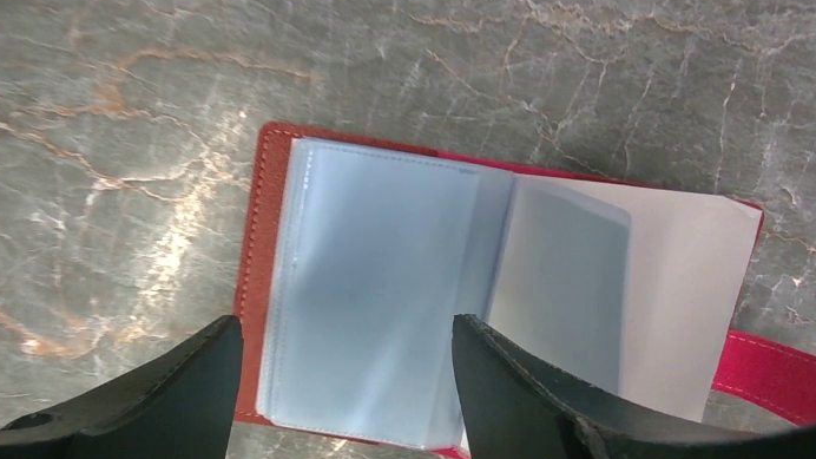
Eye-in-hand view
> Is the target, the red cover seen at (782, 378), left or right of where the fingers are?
Right!
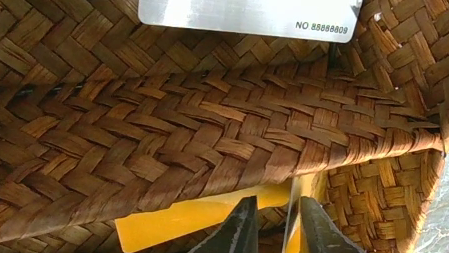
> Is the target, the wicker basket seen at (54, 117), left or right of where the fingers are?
Left!
